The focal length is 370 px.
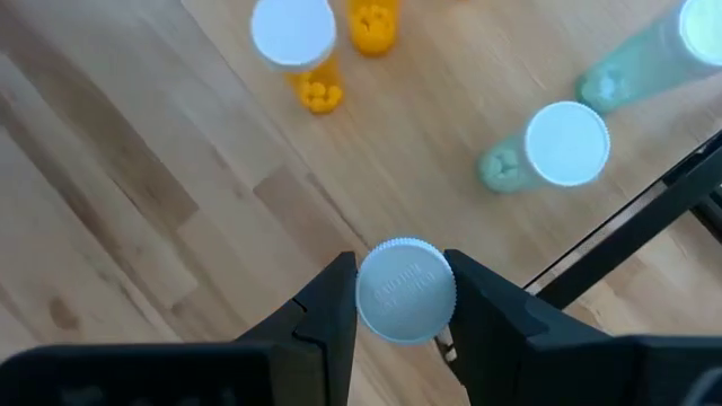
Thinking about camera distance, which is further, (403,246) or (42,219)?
(42,219)

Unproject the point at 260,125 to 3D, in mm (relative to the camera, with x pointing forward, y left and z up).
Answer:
(321, 95, 68)

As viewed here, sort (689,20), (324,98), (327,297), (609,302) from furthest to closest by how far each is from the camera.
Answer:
(609,302) → (324,98) → (689,20) → (327,297)

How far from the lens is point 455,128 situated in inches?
6.79

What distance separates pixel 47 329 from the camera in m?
0.315

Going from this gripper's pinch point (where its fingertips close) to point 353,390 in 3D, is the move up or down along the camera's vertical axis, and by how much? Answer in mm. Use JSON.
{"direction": "down", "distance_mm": 142}

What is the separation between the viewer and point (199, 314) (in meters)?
0.315

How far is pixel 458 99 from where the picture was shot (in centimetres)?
17.3

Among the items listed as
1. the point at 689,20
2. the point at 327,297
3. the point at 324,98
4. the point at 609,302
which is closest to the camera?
the point at 327,297

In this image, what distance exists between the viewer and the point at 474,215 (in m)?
0.171

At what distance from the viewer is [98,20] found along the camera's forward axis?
1.069 ft

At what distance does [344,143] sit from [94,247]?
28.0 centimetres

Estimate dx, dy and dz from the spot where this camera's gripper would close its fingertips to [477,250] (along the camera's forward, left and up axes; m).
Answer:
(0.061, -0.041, -0.004)

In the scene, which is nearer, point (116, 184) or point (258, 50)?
point (258, 50)

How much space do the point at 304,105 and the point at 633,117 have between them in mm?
156

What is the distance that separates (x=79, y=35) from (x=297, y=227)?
0.863 ft

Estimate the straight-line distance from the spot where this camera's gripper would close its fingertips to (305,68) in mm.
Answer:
69

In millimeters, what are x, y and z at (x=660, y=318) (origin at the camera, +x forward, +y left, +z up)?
(311, -252, -99)

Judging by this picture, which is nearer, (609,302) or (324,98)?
(324,98)

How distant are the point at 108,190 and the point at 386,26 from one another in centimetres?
29.2

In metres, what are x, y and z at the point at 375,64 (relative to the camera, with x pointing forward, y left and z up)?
(0.174, -0.004, 0.066)

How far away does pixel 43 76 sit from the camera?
325 millimetres

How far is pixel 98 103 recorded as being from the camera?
323 mm

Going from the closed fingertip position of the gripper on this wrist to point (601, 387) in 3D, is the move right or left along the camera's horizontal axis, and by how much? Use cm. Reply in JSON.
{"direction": "right", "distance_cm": 1.7}

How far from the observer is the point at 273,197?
1.043ft

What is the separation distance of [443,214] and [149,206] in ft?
0.889

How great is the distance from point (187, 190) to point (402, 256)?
28.3 centimetres
